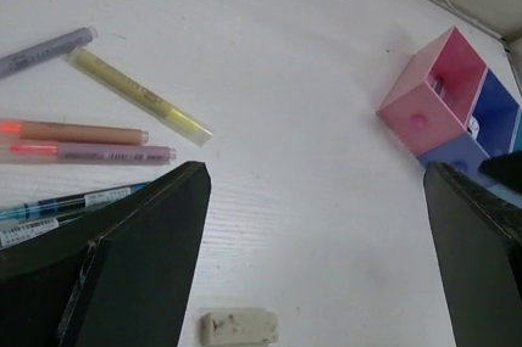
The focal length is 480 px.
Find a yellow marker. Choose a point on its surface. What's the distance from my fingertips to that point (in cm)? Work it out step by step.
Where the fingertips would meet: at (315, 171), depth ≈ 14.9 cm
Yellow marker: at (182, 123), depth ≈ 37.7 cm
Forward = object depth − fingertip depth = 37.7 − 14.9 = 22.8 cm
Right of the fingertips ≈ -11.4 cm
Down from the fingertips ≈ -1.3 cm
Straight-line distance = √(forward² + right² + down²) = √(22.8² + (-11.4)² + (-1.3)²) = 25.5 cm
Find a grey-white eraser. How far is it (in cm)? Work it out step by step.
Position in the image: (239, 325)
Edges: (238, 309), (240, 344)
Span in pixels = √((240 − 238)² + (344 − 309)²) = 35 px
True span ≈ 2.3 cm
Distance = focal length × true span ÷ span in pixels = 480 × 2.3 ÷ 35 = 31.5 cm
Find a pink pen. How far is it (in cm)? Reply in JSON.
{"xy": [22, 151], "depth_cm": 29.1}
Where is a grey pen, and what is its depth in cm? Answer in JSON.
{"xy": [6, 66], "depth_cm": 30.6}
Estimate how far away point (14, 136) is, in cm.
29.1
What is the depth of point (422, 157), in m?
0.566
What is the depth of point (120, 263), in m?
0.087
